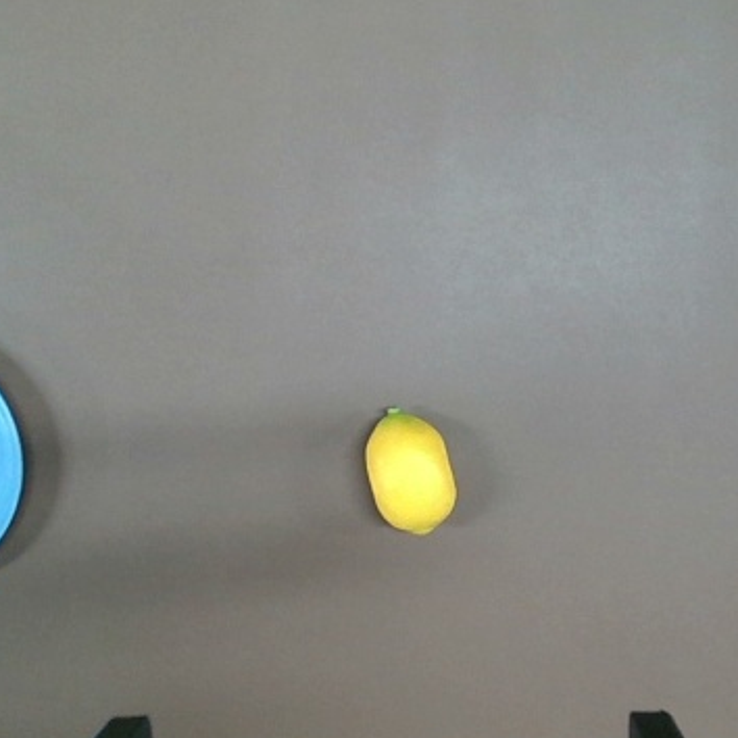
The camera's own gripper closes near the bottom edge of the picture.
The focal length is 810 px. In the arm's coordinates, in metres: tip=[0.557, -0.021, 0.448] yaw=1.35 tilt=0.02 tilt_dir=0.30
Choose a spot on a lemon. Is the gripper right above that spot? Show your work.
Lemon: at (411, 478)
Where the gripper would land: (420, 441)
Gap right in the picture ≈ -0.007 m
Gap up in the picture ≈ -0.024 m
Picture right, in the arm's axes = (cos(yaw), sin(yaw)) = (cos(1.35), sin(1.35)) = (0.219, 0.976)
Picture up, in the arm's axes = (-sin(yaw), cos(yaw)) = (-0.976, 0.219)
Move = gap right × picture right + gap up × picture up = -0.007 × (0.219, 0.976) + (-0.024) × (-0.976, 0.219) = (0.022, -0.012) m
New position = tip + move = (0.557, -0.021) + (0.022, -0.012) = (0.579, -0.033) m
Distance to move = √(0.022² + (-0.012)²) = 0.025 m
Lined up (within 0.02 m)? 0.025 ≥ 0.02, so no
